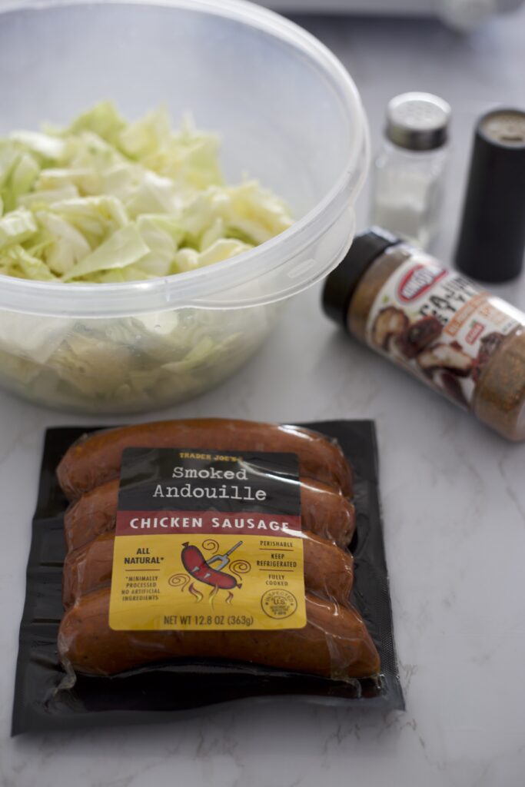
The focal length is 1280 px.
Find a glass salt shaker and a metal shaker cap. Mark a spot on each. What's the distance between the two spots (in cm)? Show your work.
Glass salt shaker: pixel (413, 167), depth ≈ 75.9 cm
Metal shaker cap: pixel (418, 121), depth ≈ 73.1 cm
Difference in the image plane ≈ 2.1 cm
Depth difference = 75.9 - 73.1 = 2.8 cm
Straight-line distance = √(difference in the image plane² + depth difference²) = √(2.1² + 2.8²) = 3.5 cm
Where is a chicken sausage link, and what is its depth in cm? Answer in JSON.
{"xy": [266, 648], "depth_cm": 57.2}
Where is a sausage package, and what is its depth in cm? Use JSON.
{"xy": [204, 572], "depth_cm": 58.2}
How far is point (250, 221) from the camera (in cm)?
69.3
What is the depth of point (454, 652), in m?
0.610
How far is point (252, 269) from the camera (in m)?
0.598
